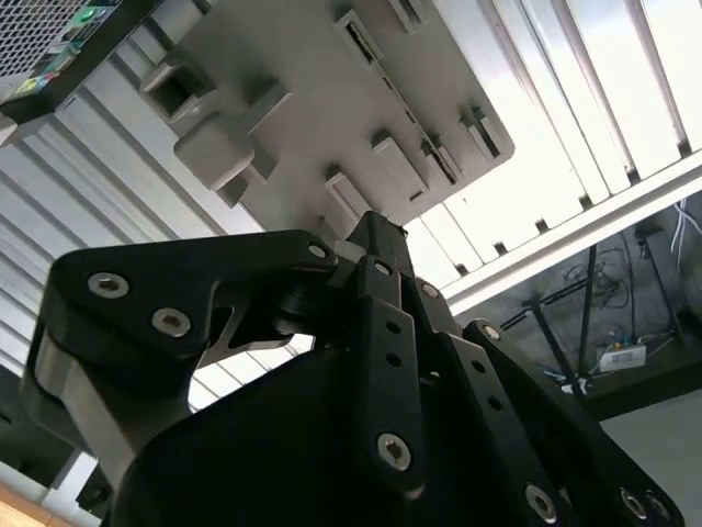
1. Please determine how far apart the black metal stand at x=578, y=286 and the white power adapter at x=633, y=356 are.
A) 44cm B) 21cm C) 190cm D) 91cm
A
